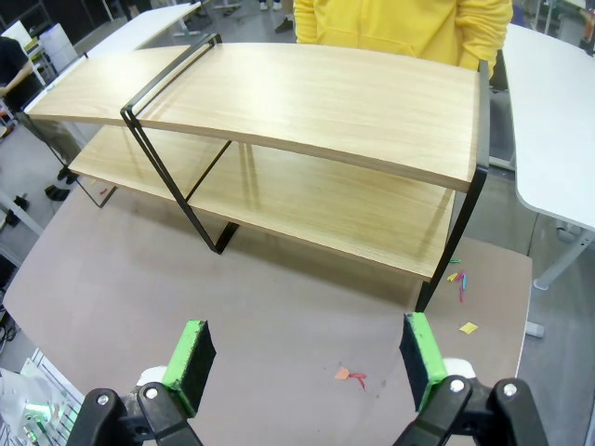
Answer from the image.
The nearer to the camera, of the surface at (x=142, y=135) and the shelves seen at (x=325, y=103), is the shelves seen at (x=325, y=103).
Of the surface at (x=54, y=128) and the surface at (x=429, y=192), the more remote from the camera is the surface at (x=54, y=128).
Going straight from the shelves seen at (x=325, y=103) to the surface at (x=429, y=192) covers 231 millimeters.
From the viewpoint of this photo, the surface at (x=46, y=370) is 702 millimeters away.
